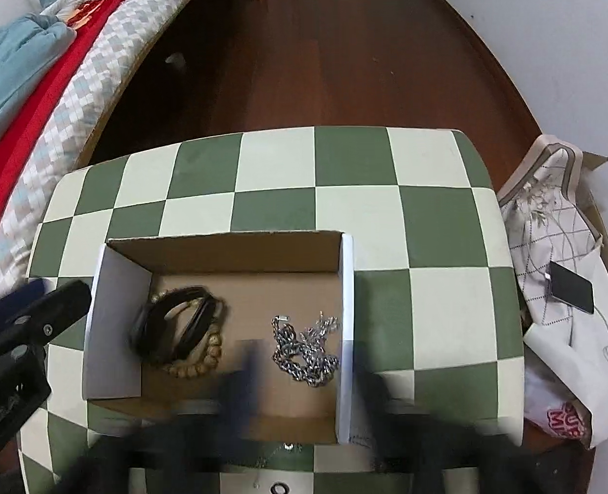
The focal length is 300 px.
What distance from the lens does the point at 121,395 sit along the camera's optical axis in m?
0.191

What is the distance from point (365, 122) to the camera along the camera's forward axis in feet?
2.897

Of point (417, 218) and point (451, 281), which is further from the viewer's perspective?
point (417, 218)

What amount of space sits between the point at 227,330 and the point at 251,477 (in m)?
0.125

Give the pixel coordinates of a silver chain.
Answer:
(309, 351)

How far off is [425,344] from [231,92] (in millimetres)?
1095

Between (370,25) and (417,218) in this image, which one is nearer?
(417,218)

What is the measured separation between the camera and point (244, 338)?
229mm

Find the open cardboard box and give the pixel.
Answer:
[226,258]

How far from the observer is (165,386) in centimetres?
21.8

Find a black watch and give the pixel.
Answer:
(172, 321)

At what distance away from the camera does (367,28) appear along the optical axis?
3.718 feet

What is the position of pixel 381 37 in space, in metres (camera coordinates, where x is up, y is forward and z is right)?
(0.953, 1.092, 0.347)

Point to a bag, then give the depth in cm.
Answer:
(549,213), 49.3 cm

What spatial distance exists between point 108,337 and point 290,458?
0.553 feet

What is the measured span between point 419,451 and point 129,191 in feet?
1.165

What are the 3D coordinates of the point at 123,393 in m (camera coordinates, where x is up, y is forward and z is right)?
(-0.116, 0.193, -0.148)

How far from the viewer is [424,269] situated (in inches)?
9.33

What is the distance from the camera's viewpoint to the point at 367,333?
22.2 cm

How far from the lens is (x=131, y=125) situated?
1023 mm

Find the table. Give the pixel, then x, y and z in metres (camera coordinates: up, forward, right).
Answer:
(353, 174), at (0.068, 0.277, 0.047)

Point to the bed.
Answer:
(60, 66)

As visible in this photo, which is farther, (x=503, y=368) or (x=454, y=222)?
(x=454, y=222)
